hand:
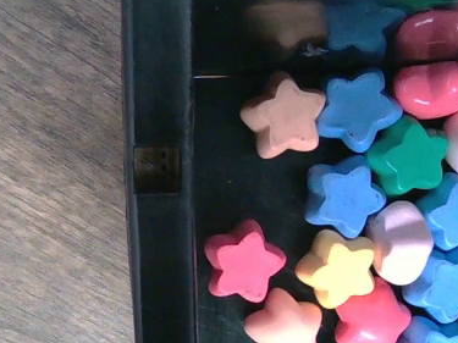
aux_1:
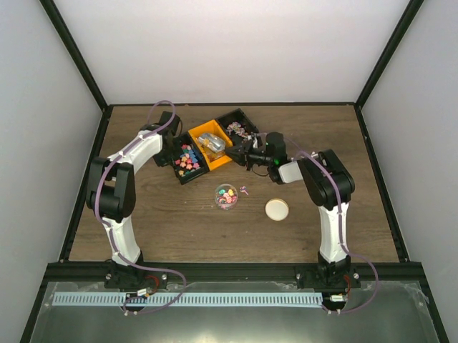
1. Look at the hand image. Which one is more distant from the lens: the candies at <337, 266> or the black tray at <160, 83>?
The candies is more distant.
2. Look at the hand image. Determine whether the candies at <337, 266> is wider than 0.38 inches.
yes
